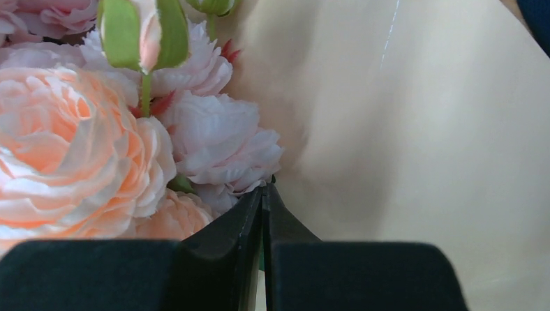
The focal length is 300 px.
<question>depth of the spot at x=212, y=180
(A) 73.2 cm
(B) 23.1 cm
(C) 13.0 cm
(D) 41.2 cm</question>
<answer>(C) 13.0 cm</answer>
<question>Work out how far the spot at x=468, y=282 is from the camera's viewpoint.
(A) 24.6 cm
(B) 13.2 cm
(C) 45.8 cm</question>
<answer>(B) 13.2 cm</answer>
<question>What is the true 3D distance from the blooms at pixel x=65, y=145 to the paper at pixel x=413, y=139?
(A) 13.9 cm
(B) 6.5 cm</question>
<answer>(A) 13.9 cm</answer>
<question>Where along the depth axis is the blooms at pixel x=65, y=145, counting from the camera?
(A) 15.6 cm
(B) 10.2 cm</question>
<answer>(B) 10.2 cm</answer>
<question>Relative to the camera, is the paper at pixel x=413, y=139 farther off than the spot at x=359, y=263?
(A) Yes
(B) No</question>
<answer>(A) Yes</answer>
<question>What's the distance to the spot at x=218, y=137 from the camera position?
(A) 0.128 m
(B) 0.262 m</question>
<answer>(A) 0.128 m</answer>
